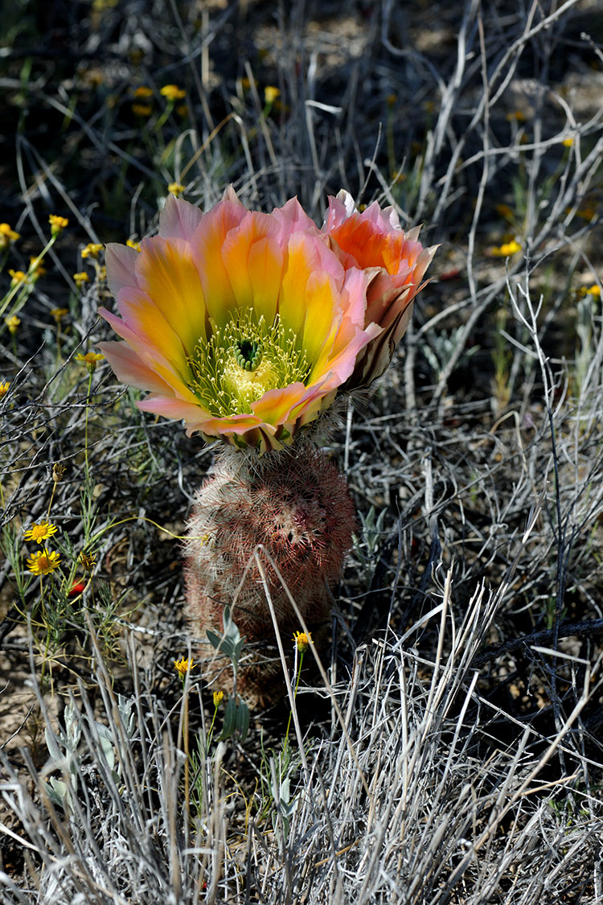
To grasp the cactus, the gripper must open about 1.9 in.
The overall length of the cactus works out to 2.9 in.
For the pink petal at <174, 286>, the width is 0.6 in.
